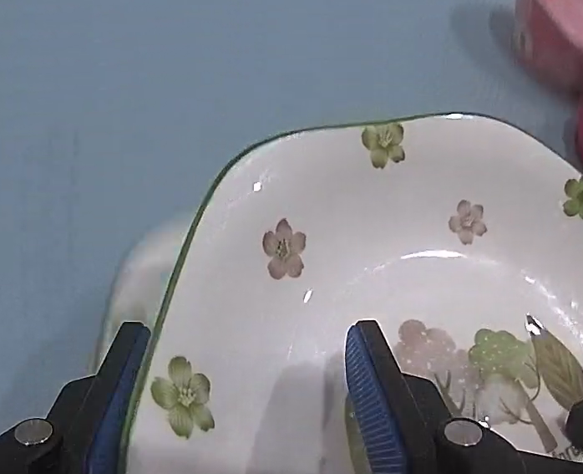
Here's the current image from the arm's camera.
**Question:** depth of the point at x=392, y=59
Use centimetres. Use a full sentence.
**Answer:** The point at x=392, y=59 appears at a camera distance of 33.2cm.

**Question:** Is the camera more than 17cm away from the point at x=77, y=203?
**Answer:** Yes

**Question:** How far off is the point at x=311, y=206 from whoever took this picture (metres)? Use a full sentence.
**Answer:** The point at x=311, y=206 has a depth from the camera of 0.134m.

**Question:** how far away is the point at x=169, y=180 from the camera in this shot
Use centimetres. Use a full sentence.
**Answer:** The range from the camera to the point at x=169, y=180 is 23.9cm.

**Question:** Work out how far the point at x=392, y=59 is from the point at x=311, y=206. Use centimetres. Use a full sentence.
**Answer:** Measured point to point, the point at x=392, y=59 and the point at x=311, y=206 are 23.8cm apart.

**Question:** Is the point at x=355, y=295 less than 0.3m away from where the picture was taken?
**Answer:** Yes

